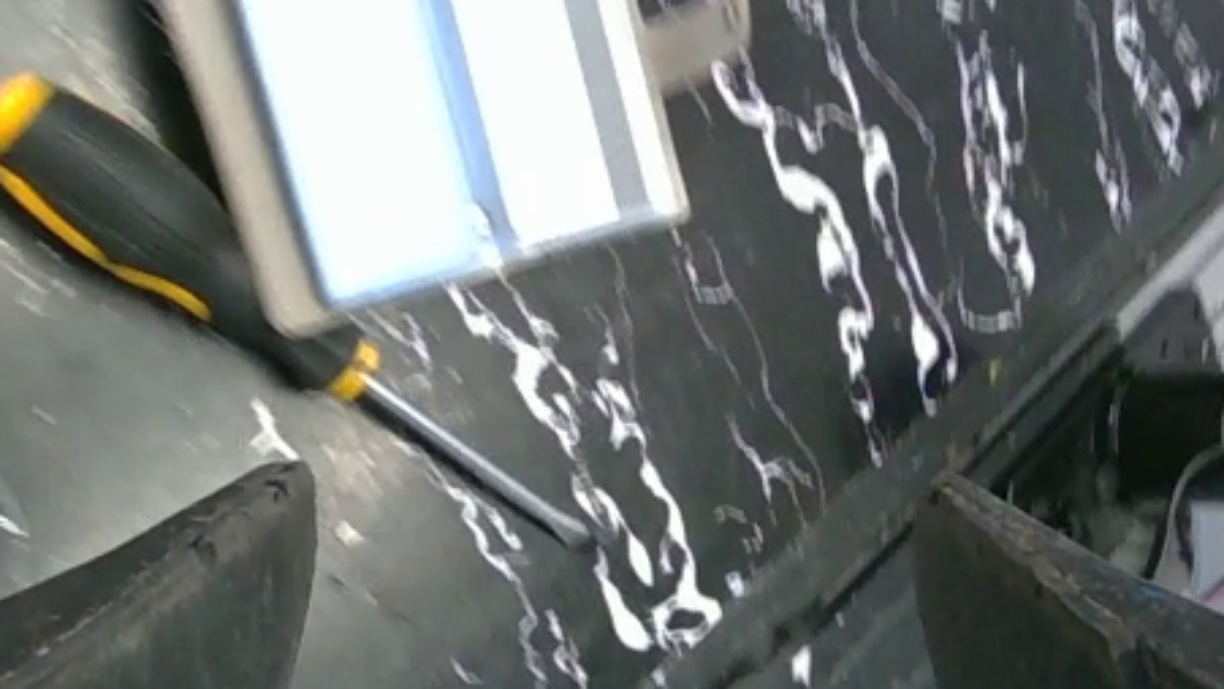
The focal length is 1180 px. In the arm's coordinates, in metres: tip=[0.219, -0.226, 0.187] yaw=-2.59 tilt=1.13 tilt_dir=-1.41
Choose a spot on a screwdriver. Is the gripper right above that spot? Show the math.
Screwdriver: at (164, 237)
Spot straight below the gripper: (163, 490)
Offset right in the picture ≈ -0.012 m
Offset up in the picture ≈ 0.055 m
Picture right, in the arm's axes = (cos(yaw), sin(yaw)) = (cos(-2.59), sin(-2.59)) = (-0.852, -0.524)
Picture up, in the arm's axes = (-sin(yaw), cos(yaw)) = (0.524, -0.852)
Move = offset right × picture right + offset up × picture up = -0.012 × (-0.852, -0.524) + 0.055 × (0.524, -0.852) = (0.039, -0.041) m
Goal = tip + move = (0.219, -0.226) + (0.039, -0.041) = (0.258, -0.267) m
Distance to move = √(0.039² + (-0.041)²) = 0.057 m
Lined up (within 0.02 m)? 0.057 ≥ 0.02, so no
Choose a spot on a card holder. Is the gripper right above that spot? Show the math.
Card holder: at (405, 101)
Spot straight below the gripper: (163, 490)
Offset right in the picture ≈ 0.047 m
Offset up in the picture ≈ 0.100 m
Picture right, in the arm's axes = (cos(yaw), sin(yaw)) = (cos(-2.59), sin(-2.59)) = (-0.852, -0.524)
Picture up, in the arm's axes = (-sin(yaw), cos(yaw)) = (0.524, -0.852)
Move = offset right × picture right + offset up × picture up = 0.047 × (-0.852, -0.524) + 0.100 × (0.524, -0.852) = (0.012, -0.110) m
Goal = tip + move = (0.219, -0.226) + (0.012, -0.110) = (0.231, -0.336) m
Distance to move = √(0.012² + (-0.110)²) = 0.111 m
Lined up (within 0.02 m)? 0.111 ≥ 0.02, so no
